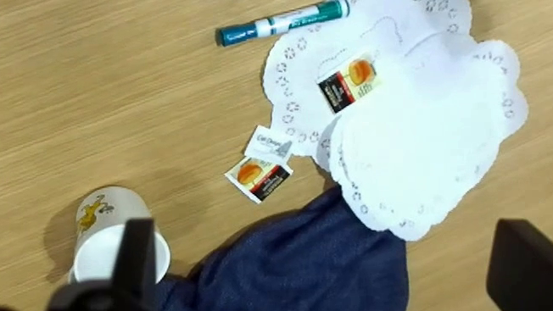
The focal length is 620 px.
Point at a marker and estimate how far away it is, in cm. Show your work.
Position in the image: (283, 23)
Edge pixels: (215, 40), (348, 5)
Size in pixels = √((348 − 215)² + (40 − 5)²) = 138 px
Real size ≈ 13.4 cm
Distance from the camera = focal length × real size ÷ size in pixels = 620 × 13.4 ÷ 138 = 60.2 cm
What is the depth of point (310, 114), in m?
0.677
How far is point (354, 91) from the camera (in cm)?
67.2
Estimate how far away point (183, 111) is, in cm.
63.9
